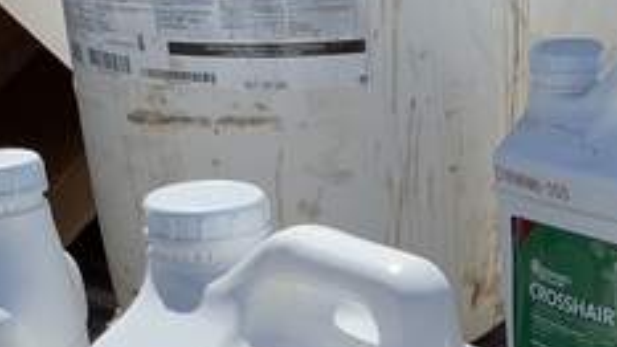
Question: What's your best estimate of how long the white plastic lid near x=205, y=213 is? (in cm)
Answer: 6.0 centimetres

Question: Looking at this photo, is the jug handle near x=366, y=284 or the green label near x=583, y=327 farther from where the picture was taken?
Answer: The green label

